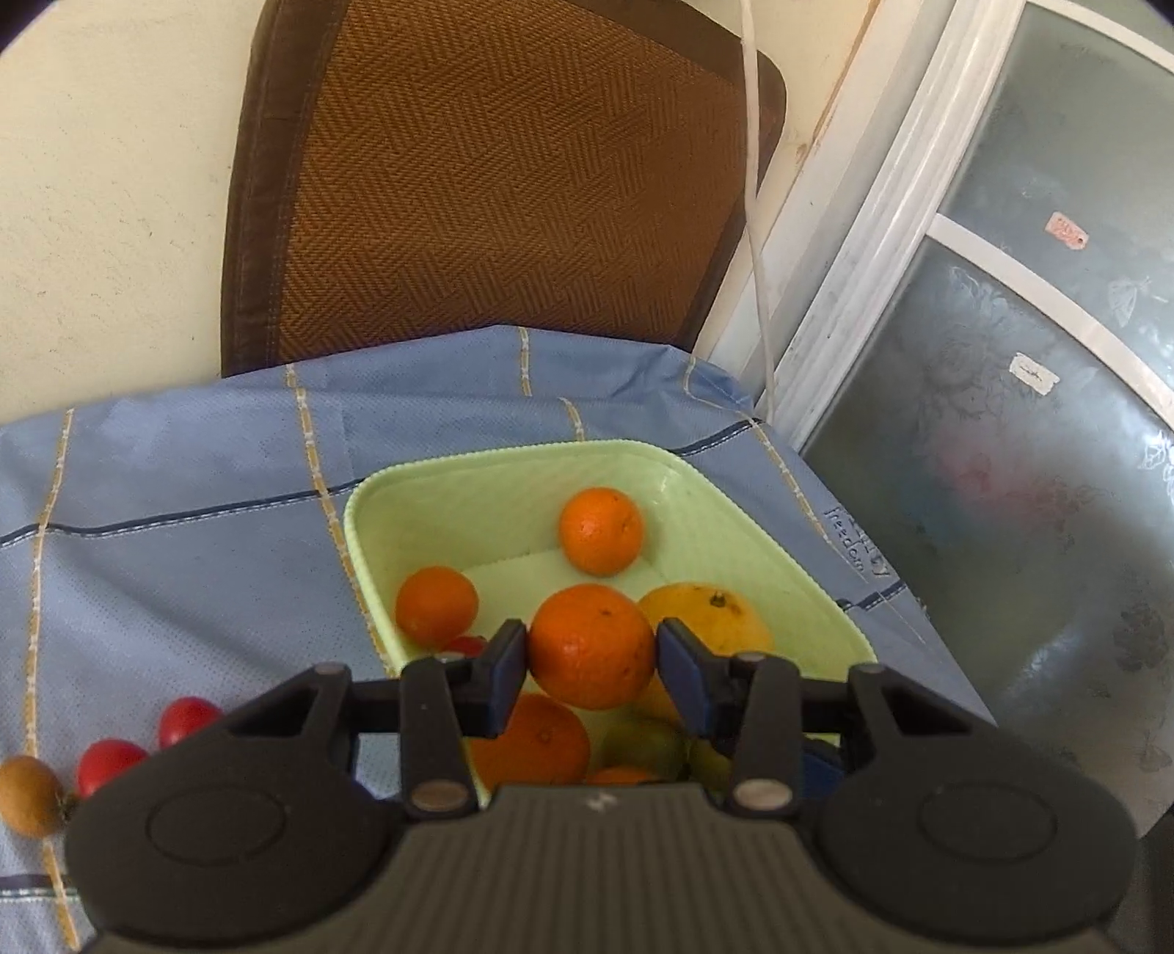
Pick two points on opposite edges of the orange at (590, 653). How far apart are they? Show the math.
Physical size ~ 3.6 cm
Edge pixels: (590, 583), (590, 709)
Size in pixels = 709 - 583 = 126 px
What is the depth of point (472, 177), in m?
0.27
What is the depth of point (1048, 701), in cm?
32.2
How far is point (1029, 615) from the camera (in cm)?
34.0
